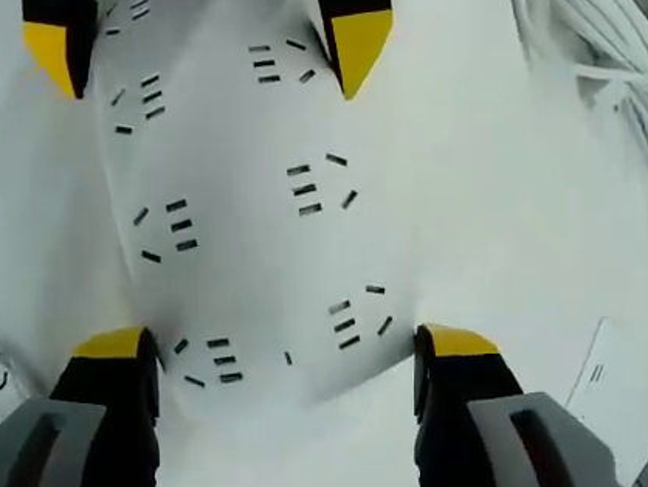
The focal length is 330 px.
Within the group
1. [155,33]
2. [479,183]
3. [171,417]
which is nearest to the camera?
[155,33]

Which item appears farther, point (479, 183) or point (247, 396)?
point (479, 183)

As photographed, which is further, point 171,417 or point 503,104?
point 503,104

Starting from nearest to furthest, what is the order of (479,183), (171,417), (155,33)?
(155,33)
(171,417)
(479,183)

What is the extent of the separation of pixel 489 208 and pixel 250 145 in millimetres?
118

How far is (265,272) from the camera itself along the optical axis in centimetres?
10.2

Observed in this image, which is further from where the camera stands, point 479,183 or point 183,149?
point 479,183

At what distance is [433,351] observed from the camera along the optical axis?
0.092m

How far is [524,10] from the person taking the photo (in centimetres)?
15.4

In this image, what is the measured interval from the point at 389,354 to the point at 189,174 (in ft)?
0.309

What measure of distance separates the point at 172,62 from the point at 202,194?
2.04 inches

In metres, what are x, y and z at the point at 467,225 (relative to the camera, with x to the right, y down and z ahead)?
(0.069, -0.006, 0.146)

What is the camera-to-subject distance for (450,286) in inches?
5.74

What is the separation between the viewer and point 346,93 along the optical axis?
11.8 cm

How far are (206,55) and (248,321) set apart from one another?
0.312ft

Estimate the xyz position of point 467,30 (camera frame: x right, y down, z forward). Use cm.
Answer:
(8.7, -11.6, 14.5)

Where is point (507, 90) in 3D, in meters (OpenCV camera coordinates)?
(0.108, -0.080, 0.150)

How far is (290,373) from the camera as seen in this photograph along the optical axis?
0.342 ft

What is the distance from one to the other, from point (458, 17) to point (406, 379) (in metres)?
0.194

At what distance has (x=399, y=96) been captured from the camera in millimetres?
138

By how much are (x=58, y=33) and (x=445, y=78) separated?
17.4 centimetres

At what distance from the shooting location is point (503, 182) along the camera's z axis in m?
0.150

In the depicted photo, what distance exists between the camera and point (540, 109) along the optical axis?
15.5 cm
